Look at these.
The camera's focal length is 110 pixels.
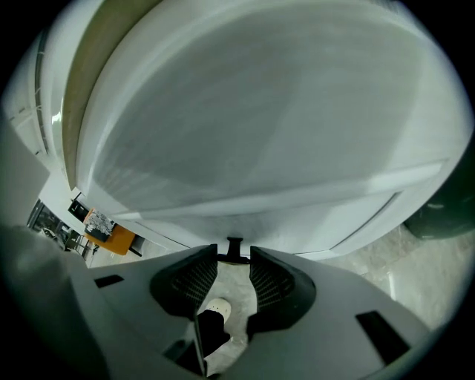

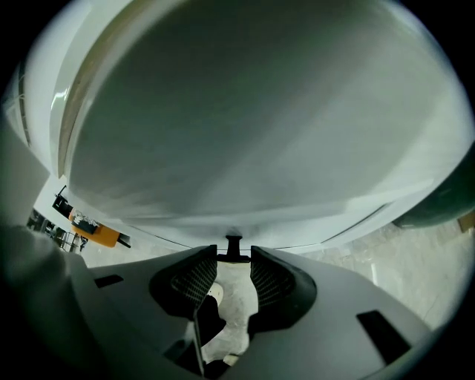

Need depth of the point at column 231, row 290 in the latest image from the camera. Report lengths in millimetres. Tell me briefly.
That's 458 millimetres.
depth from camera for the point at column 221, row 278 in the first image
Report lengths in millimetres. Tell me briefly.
Looks like 500 millimetres.
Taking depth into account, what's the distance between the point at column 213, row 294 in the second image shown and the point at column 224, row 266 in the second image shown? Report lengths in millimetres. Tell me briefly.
I'd say 158 millimetres.
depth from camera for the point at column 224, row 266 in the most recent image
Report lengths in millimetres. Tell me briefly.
Roughly 512 millimetres.
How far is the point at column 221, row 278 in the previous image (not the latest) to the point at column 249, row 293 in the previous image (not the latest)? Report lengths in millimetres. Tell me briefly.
It's about 164 millimetres.
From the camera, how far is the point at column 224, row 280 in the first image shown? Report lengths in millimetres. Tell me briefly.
Estimated at 489 millimetres.
